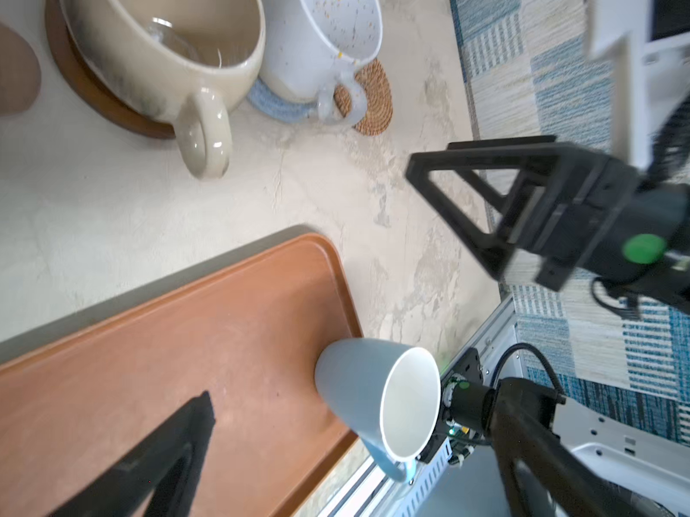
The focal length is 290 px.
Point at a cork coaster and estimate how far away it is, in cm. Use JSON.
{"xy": [372, 78], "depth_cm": 38.1}
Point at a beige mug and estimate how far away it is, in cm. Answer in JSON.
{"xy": [174, 54], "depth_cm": 14.7}
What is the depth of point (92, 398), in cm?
18.9
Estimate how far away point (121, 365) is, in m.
0.20
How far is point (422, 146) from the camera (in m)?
0.46
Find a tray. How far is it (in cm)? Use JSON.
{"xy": [234, 336], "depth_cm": 25.0}
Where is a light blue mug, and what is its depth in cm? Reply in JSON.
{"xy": [377, 379], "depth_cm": 23.0}
